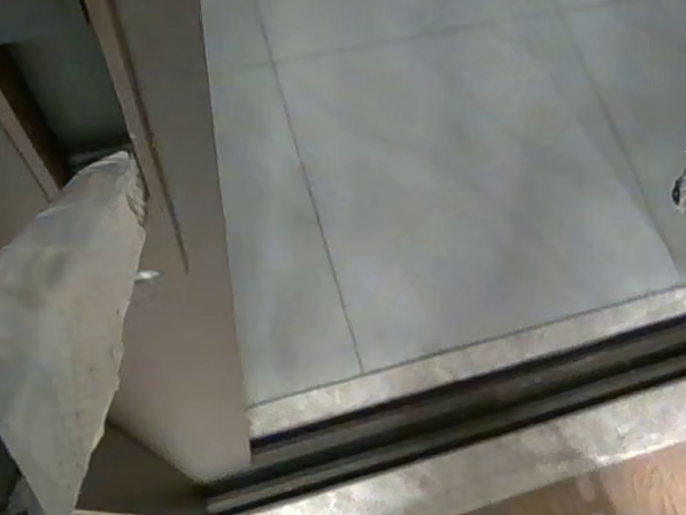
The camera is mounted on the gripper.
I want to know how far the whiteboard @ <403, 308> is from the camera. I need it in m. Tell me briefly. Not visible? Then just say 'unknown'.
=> unknown
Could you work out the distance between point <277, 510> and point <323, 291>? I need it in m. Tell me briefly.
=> roughly 0.34 m
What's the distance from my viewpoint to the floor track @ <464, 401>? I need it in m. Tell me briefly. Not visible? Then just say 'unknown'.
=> The camera is 1.26 m from the floor track @ <464, 401>.
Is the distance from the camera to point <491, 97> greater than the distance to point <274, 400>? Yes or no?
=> yes
